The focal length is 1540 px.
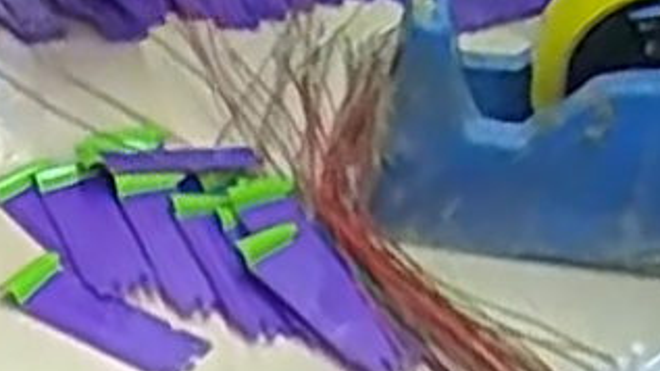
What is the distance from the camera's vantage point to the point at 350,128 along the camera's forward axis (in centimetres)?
68.6

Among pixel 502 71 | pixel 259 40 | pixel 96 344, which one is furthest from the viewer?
pixel 259 40

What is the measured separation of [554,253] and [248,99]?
0.517ft

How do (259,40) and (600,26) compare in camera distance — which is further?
(259,40)

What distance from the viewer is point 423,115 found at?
611 millimetres

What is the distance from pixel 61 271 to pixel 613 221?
220 mm

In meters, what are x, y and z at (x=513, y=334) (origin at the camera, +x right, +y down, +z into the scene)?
(0.069, 0.057, 0.592)

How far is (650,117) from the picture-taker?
0.60 meters

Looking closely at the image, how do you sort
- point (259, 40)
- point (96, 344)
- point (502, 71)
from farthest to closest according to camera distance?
point (259, 40) > point (502, 71) > point (96, 344)

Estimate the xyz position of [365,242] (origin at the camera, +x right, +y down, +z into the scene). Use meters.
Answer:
(0.014, 0.023, 0.627)

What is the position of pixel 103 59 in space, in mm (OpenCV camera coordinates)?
(-108, -60, 730)

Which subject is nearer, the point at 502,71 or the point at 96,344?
the point at 96,344

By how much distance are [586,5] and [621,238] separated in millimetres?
95

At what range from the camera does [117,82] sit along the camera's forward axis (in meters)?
0.71

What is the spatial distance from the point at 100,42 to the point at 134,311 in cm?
20.1

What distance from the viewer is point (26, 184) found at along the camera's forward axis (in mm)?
635

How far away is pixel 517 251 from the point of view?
25.09 inches

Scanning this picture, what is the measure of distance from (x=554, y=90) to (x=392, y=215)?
82 millimetres

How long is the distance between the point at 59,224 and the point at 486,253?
0.17 m

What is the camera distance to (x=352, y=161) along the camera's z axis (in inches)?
26.27

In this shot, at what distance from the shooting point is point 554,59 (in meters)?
0.62

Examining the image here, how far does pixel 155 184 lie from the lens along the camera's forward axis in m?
0.64
